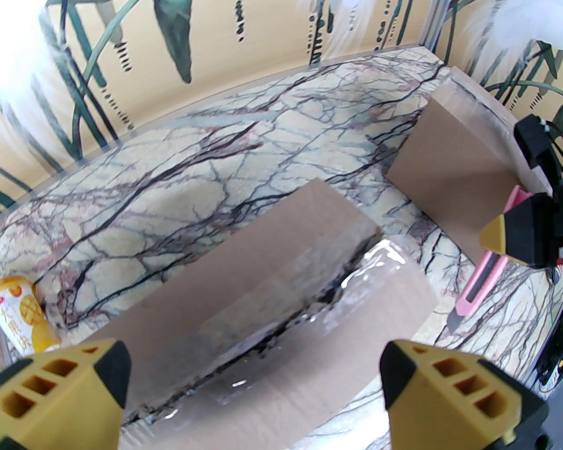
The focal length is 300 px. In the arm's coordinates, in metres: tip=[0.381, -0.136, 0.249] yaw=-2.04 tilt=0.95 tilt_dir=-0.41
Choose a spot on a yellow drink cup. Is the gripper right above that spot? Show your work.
Yellow drink cup: pixel (21, 315)
Going straight down, the gripper lands at: (249, 353)
Gap right in the picture: about -0.294 m
Gap up in the picture: about 0.009 m
Picture right, in the arm's axes = (cos(yaw), sin(yaw)) = (cos(-2.04), sin(-2.04)) = (-0.452, -0.892)
Picture up, in the arm's axes = (-sin(yaw), cos(yaw)) = (0.892, -0.452)
Move = gap right * picture right + gap up * picture up = -0.294 * (-0.452, -0.892) + 0.009 * (0.892, -0.452) = (0.141, 0.258) m
Target = tip + move = (0.381, -0.136) + (0.141, 0.258) = (0.522, 0.122) m
Distance to move = sqrt(0.141^2 + 0.258^2) = 0.294 m
Lined up (within 0.02 m)? 0.294 >= 0.02, so no
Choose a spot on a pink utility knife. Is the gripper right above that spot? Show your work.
Pink utility knife: pixel (483, 282)
Going straight down, the gripper lands at: (249, 353)
Gap right in the picture: about 0.221 m
Gap up in the picture: about 0.033 m
Picture right, in the arm's axes = (cos(yaw), sin(yaw)) = (cos(-2.04), sin(-2.04)) = (-0.452, -0.892)
Picture up, in the arm's axes = (-sin(yaw), cos(yaw)) = (0.892, -0.452)
Move = gap right * picture right + gap up * picture up = 0.221 * (-0.452, -0.892) + 0.033 * (0.892, -0.452) = (-0.070, -0.212) m
Target = tip + move = (0.381, -0.136) + (-0.070, -0.212) = (0.311, -0.348) m
Distance to move = sqrt((-0.070)^2 + (-0.212)^2) = 0.223 m
Lined up (within 0.02 m)? 0.223 >= 0.02, so no
